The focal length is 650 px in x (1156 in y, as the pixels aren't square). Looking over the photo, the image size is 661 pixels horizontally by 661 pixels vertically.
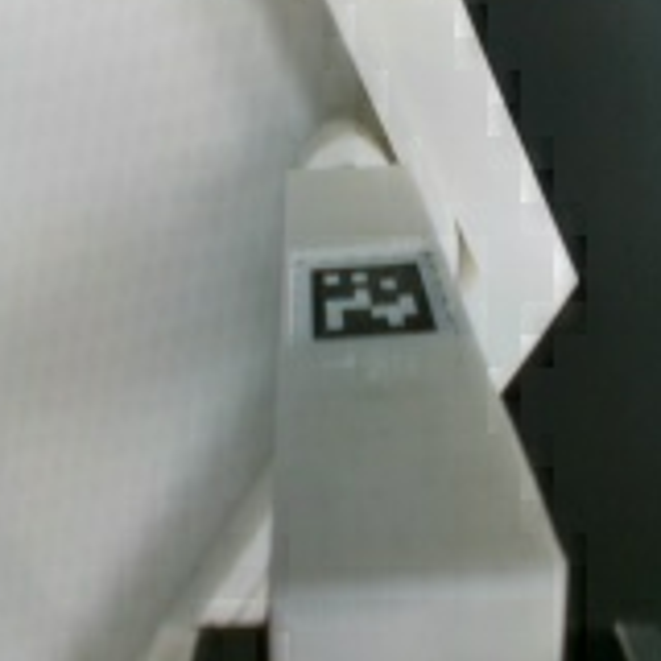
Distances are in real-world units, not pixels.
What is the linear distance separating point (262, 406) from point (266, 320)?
0.016 metres

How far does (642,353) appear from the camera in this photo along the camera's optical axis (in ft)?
0.689

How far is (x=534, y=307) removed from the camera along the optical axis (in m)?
0.178

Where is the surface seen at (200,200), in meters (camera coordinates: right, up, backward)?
(-0.039, 0.022, -0.196)

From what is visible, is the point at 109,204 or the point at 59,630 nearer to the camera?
the point at 109,204

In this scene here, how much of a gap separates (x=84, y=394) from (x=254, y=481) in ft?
0.176

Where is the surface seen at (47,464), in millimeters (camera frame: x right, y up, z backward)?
(-88, -24, -209)

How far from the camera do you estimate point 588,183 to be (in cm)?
20.0

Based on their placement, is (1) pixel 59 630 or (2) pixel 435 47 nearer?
(2) pixel 435 47

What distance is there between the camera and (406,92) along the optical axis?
167mm

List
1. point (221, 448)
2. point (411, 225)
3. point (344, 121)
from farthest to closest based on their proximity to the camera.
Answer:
point (221, 448) → point (344, 121) → point (411, 225)

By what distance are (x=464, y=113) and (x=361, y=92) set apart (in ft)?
0.115

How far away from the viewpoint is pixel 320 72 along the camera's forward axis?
19.0cm

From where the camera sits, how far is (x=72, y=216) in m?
0.196

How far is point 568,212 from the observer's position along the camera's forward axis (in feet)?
0.661

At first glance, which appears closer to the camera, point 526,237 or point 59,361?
point 526,237

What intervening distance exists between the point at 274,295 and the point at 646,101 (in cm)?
11.9

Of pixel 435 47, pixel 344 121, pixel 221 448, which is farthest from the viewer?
pixel 221 448

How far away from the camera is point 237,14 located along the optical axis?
18.7 centimetres

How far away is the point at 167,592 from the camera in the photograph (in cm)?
21.7

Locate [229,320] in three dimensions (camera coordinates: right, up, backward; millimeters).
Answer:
(-31, 2, -203)

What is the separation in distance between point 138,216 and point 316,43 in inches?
2.36

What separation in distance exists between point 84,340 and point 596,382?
16.2 centimetres
